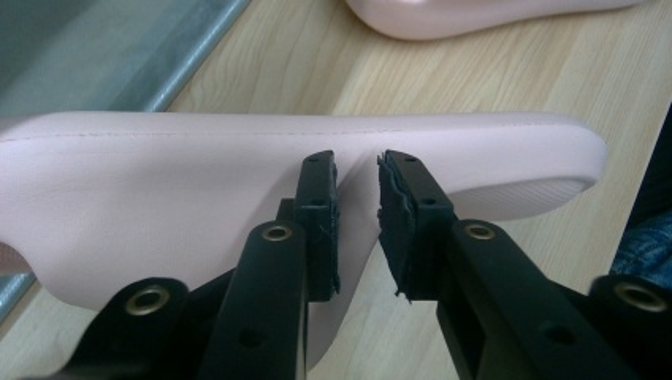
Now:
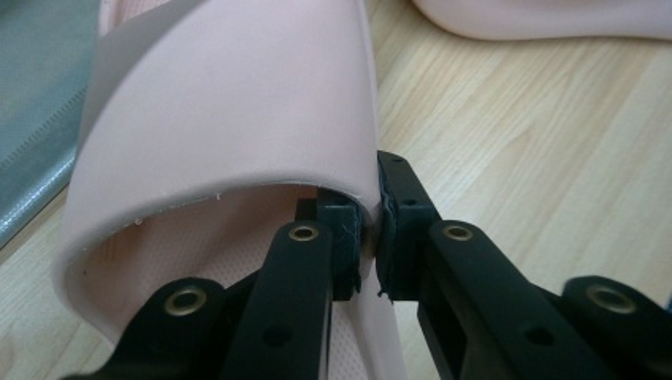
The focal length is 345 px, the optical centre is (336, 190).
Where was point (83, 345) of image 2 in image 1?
hidden
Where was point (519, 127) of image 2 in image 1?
[468, 108]
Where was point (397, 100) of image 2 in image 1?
[358, 101]
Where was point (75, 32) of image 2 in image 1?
[80, 85]
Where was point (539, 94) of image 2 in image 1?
[483, 77]
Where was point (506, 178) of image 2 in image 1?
hidden
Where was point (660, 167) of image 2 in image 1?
[599, 124]
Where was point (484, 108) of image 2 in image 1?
[435, 96]
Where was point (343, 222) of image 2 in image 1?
moved
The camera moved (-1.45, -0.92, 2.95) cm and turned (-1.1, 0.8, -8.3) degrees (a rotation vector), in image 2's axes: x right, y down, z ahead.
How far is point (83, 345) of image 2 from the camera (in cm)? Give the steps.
Match in image 1: hidden, so can't triangulate
Depth: about 15.1 cm
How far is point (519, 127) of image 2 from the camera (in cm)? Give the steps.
Match in image 1: (468, 108)
Lens distortion: small
Without the rotation = (468, 108) rotated by (1.1, -0.8, 8.3) degrees = (474, 121)
Disparity in x = 474 - 519 = -45 px
Pixels from centre = 474 - 336 = 138 px
Depth = (focal length * move right - pixels from centre * move ahead) / disparity = (345 * (-1.45) - 138 * 2.95) / (-45) = (-500.25 - 407.1) / (-45) = -907.35 / (-45) = 20.2 cm
